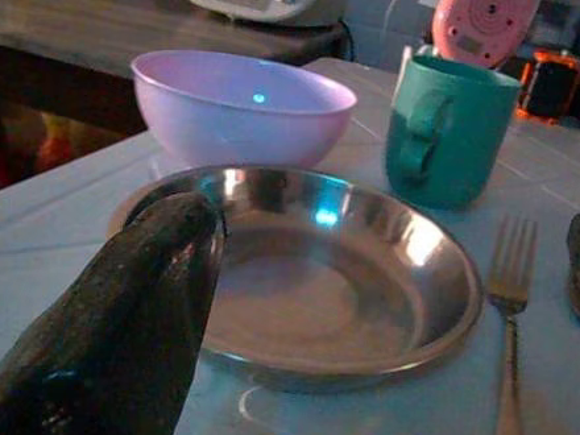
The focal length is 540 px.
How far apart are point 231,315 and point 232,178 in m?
0.087

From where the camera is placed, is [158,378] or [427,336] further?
[427,336]

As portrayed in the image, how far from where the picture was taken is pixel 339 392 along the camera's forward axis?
0.623 ft

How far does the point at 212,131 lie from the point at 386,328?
153 mm

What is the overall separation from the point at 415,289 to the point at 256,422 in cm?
11.0

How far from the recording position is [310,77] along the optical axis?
1.350 ft

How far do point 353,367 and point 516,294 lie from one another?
12.9 cm

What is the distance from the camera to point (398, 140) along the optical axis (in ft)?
1.174

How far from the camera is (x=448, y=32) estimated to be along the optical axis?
0.725 m

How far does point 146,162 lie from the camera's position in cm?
34.6

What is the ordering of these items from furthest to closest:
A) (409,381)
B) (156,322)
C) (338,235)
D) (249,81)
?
1. (249,81)
2. (338,235)
3. (409,381)
4. (156,322)

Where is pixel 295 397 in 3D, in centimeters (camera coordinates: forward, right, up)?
(18.8, 0.2, -6.2)

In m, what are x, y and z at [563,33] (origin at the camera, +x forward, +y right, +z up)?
(0.764, 0.415, 0.279)

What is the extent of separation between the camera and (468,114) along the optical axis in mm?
324

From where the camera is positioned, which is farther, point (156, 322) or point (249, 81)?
point (249, 81)

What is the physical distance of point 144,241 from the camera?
3.10 inches

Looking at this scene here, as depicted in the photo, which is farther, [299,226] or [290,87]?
[290,87]

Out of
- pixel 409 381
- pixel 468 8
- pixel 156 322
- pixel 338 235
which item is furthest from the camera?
pixel 468 8

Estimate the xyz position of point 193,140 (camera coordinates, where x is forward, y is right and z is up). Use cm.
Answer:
(32.1, -5.7, 4.6)

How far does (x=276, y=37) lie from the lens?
0.858m

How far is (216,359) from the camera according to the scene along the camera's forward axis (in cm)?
18.2

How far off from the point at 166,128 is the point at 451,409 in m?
0.223

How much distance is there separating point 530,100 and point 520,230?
434 millimetres
